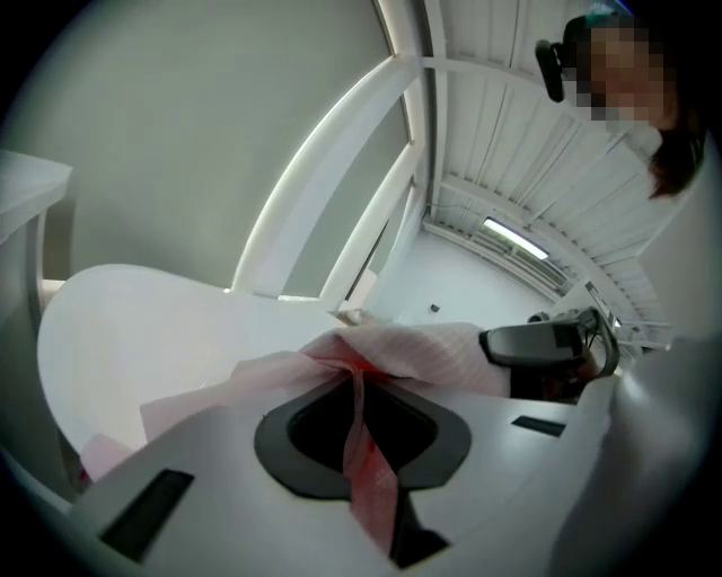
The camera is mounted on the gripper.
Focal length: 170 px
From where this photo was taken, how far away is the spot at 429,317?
3.40 meters.

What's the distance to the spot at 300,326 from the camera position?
0.84 meters.

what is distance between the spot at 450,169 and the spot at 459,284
2.21 meters.

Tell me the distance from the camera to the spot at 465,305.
3.17 meters.

